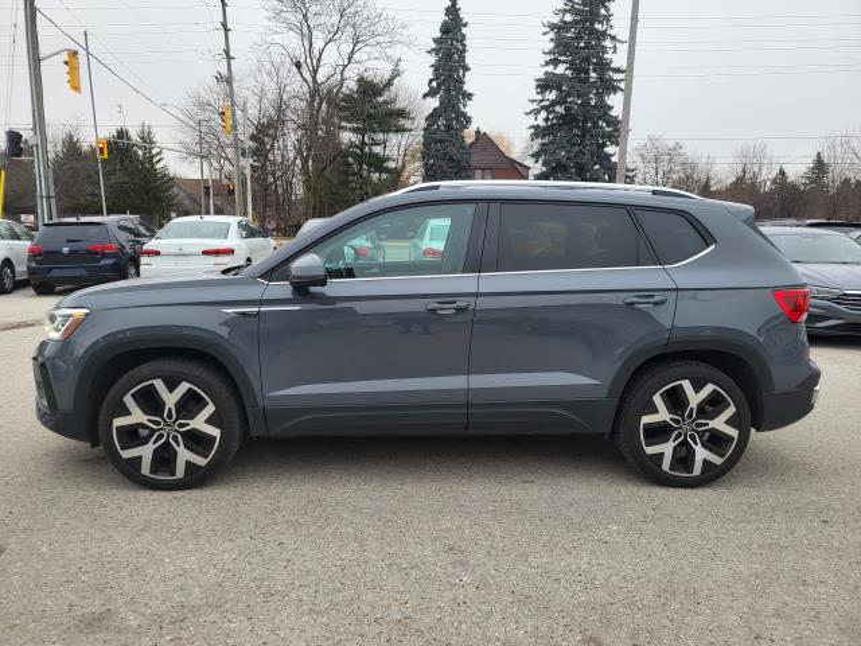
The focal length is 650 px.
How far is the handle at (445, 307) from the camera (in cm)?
322.9
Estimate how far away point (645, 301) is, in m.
3.183
